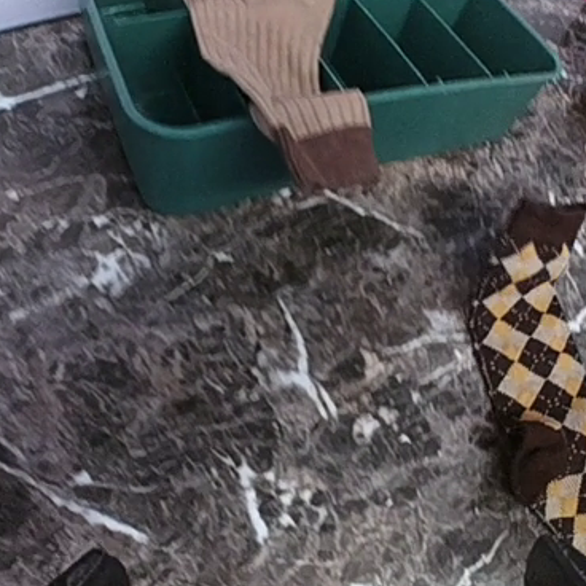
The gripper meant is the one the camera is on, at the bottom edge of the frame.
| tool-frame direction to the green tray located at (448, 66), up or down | up |
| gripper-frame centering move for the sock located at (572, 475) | right: 0.144 m; down: 0.124 m |
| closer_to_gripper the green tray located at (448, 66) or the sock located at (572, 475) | the sock |
